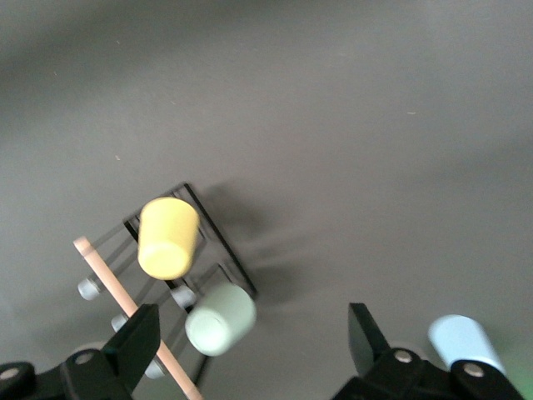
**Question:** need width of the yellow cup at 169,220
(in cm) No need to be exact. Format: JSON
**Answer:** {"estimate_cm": 6}

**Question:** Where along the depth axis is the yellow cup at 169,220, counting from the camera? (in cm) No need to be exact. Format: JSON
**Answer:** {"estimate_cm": 37}

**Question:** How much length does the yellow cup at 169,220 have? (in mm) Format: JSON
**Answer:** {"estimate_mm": 97}

